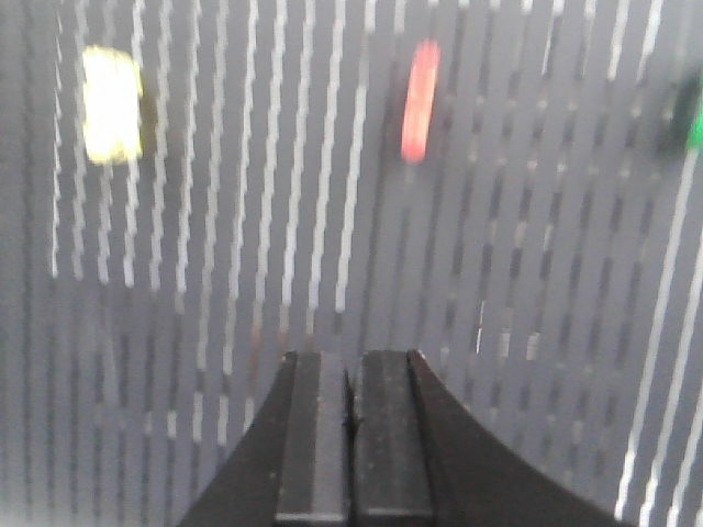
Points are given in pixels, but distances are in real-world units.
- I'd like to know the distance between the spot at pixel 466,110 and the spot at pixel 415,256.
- 8.4 centimeters.
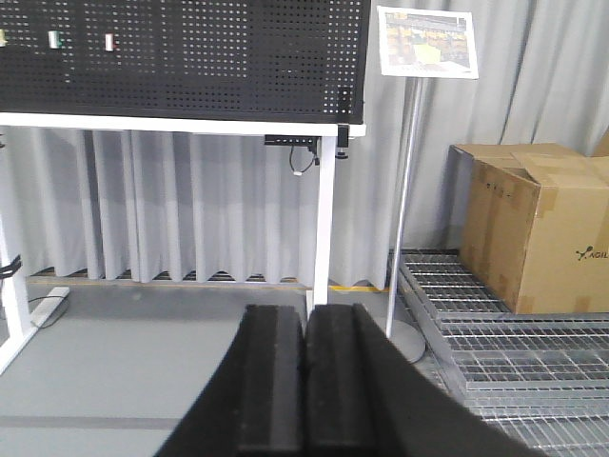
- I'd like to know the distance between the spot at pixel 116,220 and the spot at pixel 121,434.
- 94.2 centimeters.
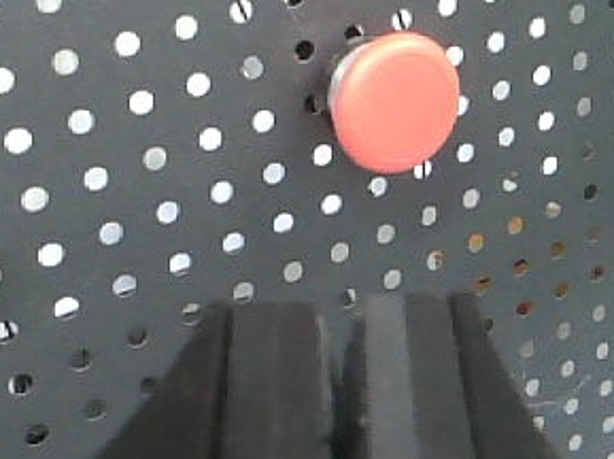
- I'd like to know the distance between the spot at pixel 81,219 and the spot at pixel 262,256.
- 5.4 centimeters.
